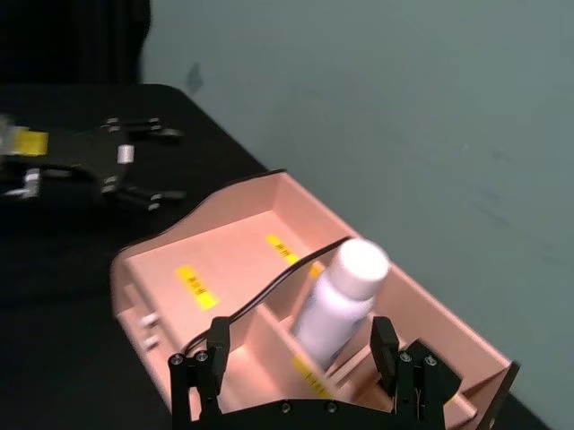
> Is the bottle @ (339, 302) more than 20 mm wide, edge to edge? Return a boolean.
true
